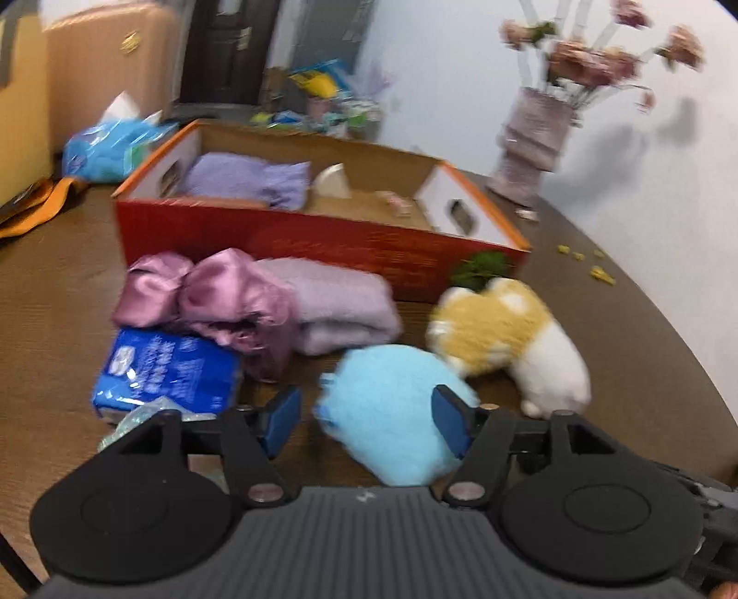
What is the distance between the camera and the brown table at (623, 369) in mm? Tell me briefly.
The brown table at (623, 369) sits about 309 millimeters away.
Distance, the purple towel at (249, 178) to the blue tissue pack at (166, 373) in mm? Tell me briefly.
Roughly 246 millimeters.
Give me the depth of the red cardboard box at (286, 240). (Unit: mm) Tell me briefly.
Around 224 millimeters.
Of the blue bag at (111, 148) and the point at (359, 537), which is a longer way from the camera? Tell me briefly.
the blue bag at (111, 148)
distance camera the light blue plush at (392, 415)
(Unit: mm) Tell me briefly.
Approximately 158 millimeters.
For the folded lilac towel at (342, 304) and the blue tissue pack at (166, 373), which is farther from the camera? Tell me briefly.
Farther: the folded lilac towel
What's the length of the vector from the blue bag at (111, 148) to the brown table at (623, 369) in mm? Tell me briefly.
647 millimeters
